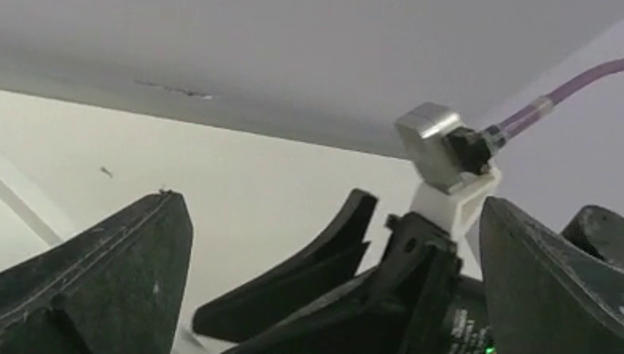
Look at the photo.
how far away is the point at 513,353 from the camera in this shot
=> The point at 513,353 is at a depth of 0.116 m.
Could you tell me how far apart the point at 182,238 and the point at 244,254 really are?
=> The estimated distance from the point at 244,254 to the point at 182,238 is 0.531 m.
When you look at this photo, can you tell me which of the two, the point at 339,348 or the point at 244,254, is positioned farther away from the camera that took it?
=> Of the point at 339,348 and the point at 244,254, the camera is farther from the point at 244,254.
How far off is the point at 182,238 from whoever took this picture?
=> Measured from the camera, the point at 182,238 is 0.150 m away.
